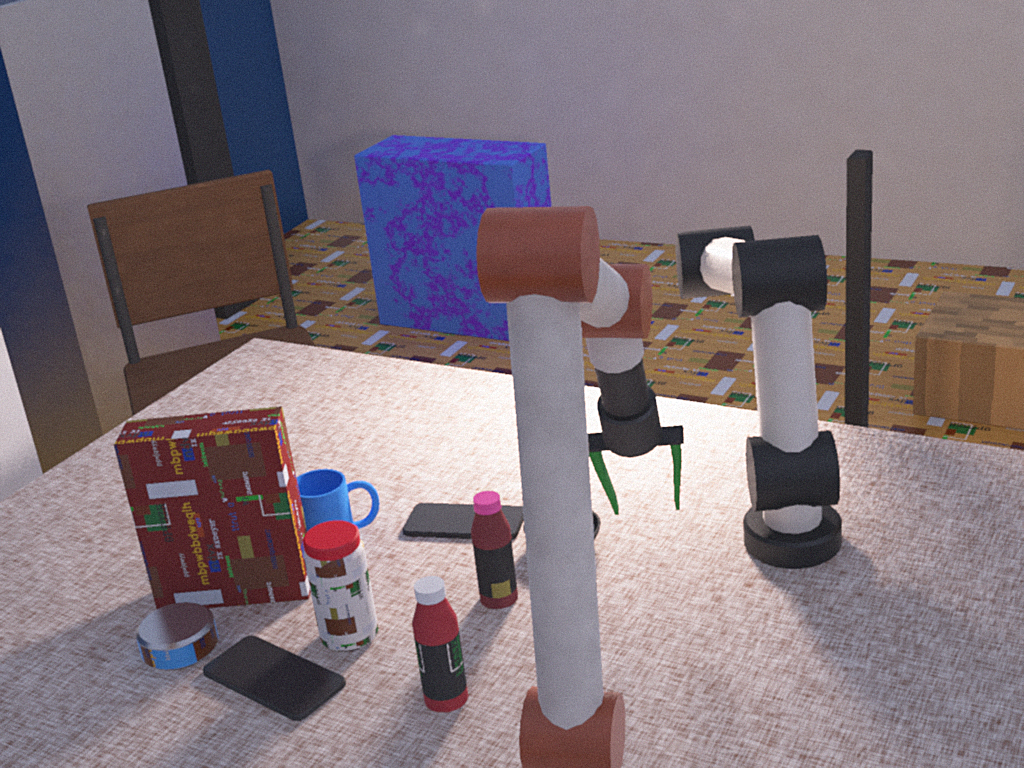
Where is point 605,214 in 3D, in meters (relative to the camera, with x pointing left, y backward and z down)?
(-0.340, -4.889, -0.616)

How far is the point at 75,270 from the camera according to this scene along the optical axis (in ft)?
10.931

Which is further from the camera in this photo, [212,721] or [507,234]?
[212,721]

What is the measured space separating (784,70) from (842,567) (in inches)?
124.30

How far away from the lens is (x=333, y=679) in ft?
4.601

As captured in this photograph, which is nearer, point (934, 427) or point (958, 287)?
point (934, 427)

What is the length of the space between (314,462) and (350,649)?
451 millimetres

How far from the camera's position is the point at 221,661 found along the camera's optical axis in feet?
4.757

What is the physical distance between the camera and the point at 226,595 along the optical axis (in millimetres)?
1549

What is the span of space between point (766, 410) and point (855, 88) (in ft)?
10.102

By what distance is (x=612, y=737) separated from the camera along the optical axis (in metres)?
1.095

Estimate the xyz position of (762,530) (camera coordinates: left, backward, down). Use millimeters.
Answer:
(-284, -1524, 166)

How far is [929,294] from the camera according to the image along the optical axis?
4.201 meters

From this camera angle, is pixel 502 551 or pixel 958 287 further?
pixel 958 287

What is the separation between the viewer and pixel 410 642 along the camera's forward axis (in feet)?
4.791

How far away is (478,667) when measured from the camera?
1409 mm

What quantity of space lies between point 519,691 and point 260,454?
381 millimetres

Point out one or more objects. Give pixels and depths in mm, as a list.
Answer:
- box (216, 507): 1497 mm
- jar (340, 585): 1413 mm
